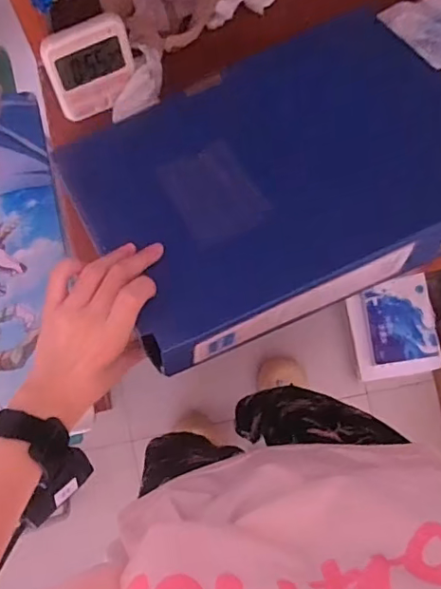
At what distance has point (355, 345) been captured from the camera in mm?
1377

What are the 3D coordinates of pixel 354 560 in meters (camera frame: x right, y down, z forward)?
(0.072, 0.144, 0.282)

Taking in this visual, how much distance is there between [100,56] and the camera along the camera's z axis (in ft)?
1.771

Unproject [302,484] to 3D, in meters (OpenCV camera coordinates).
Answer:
(0.055, 0.131, 0.360)

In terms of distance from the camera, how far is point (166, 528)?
315mm

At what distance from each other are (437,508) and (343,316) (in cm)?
110.8

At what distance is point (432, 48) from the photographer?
1.910 ft

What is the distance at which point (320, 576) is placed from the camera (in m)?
0.276

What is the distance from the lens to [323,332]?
4.616 feet

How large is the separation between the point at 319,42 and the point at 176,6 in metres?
0.151

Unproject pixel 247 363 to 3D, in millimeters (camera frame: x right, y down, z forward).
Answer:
(62, 179, 1344)

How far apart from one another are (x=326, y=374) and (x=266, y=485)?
1.056 m

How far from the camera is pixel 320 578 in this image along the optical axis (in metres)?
0.275

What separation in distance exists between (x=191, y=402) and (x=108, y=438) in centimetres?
23.3

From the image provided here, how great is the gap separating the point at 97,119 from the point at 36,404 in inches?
13.14

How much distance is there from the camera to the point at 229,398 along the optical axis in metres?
1.349

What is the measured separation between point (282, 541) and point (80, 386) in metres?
0.178

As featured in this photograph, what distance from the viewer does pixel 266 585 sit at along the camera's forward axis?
10.73 inches
